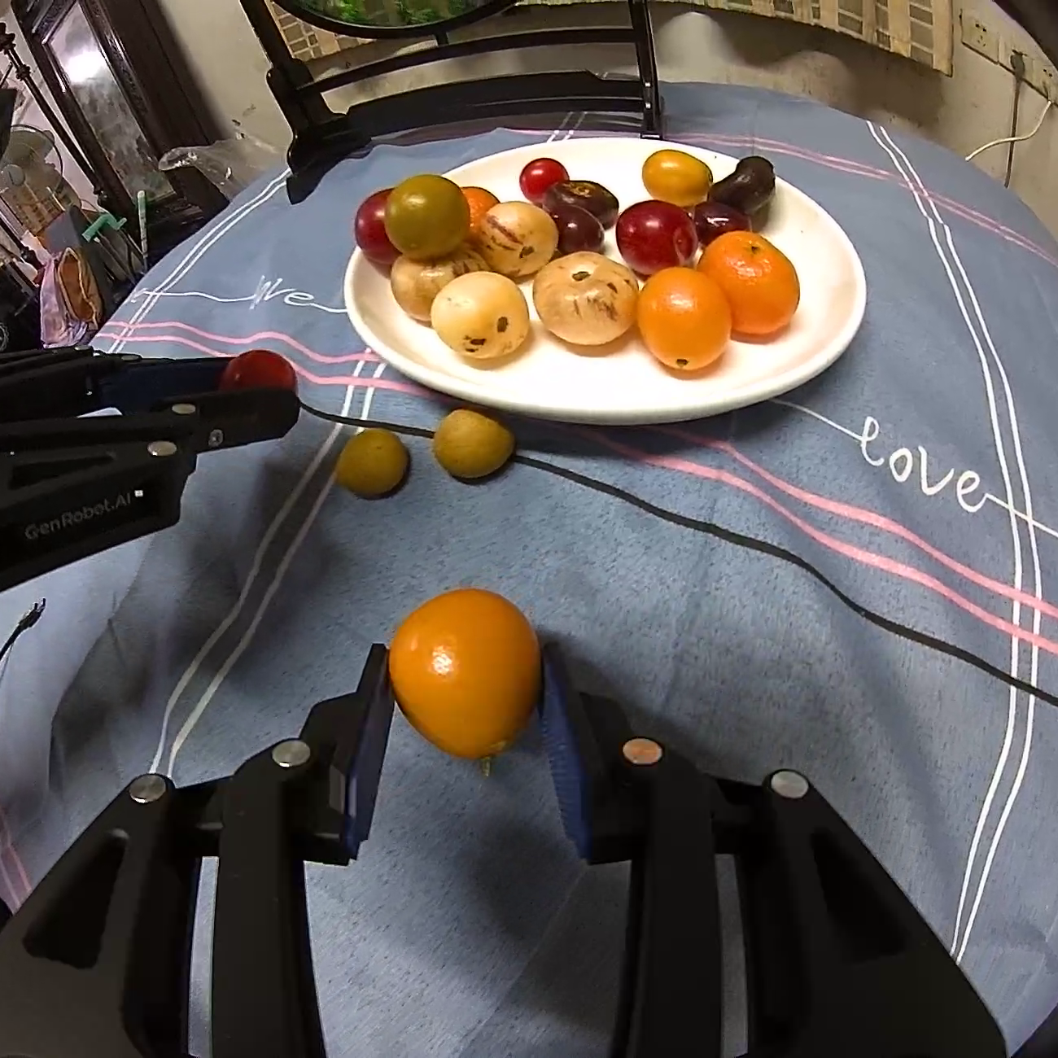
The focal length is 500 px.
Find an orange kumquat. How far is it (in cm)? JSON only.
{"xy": [465, 671], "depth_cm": 10.2}
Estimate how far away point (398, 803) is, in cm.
14.1
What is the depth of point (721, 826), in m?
0.063
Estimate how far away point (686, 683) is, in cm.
13.5
